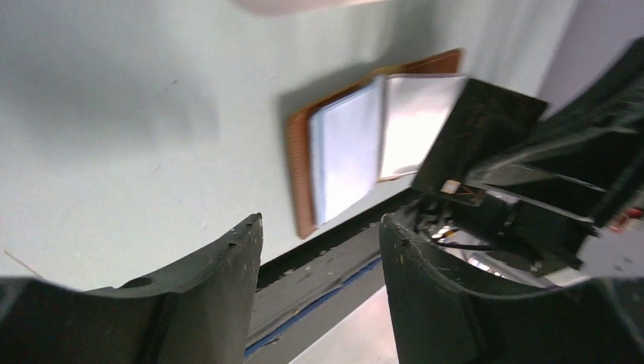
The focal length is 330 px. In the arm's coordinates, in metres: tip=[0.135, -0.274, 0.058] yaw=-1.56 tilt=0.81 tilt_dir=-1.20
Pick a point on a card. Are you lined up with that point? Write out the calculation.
Card: at (480, 133)
Going straight down, the gripper lands at: (251, 175)
Gap right in the picture: about 0.130 m
Gap up in the picture: about 0.006 m
Picture right, in the arm's axes = (cos(yaw), sin(yaw)) = (cos(-1.56), sin(-1.56)) = (0.011, -1.000)
Picture up, in the arm's axes = (-sin(yaw), cos(yaw)) = (1.000, 0.011)
Move = gap right * picture right + gap up * picture up = 0.130 * (0.011, -1.000) + 0.006 * (1.000, 0.011) = (0.007, -0.130) m
New position = tip + move = (0.135, -0.274) + (0.007, -0.130) = (0.142, -0.404) m
Distance to move = sqrt(0.007^2 + (-0.130)^2) = 0.130 m
Lined up (within 0.02 m)? 0.130 >= 0.02, so no
